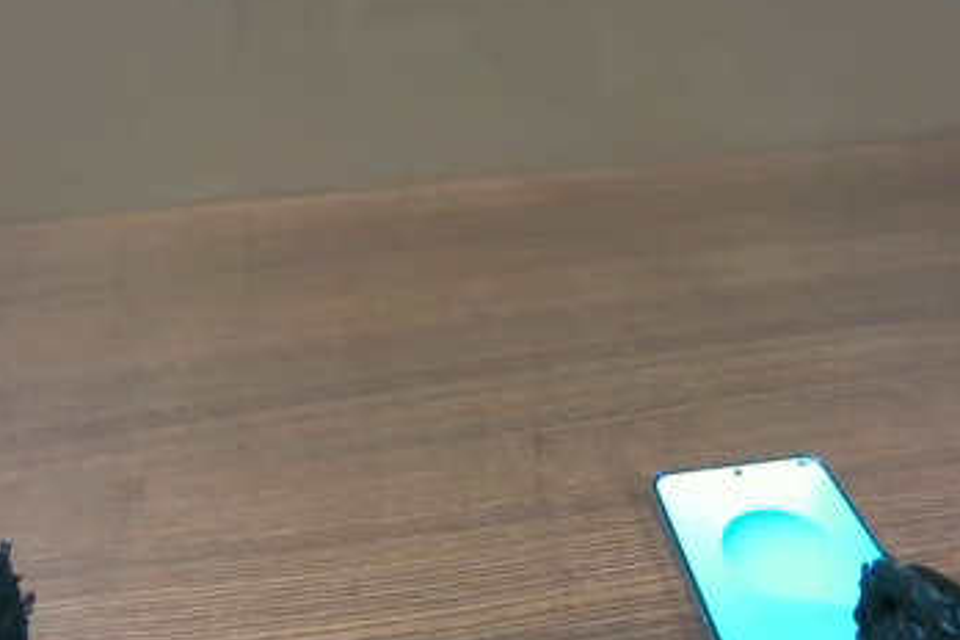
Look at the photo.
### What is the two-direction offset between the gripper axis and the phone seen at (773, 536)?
It's 11.2 cm to the right and 14.6 cm down in the gripper's frame.

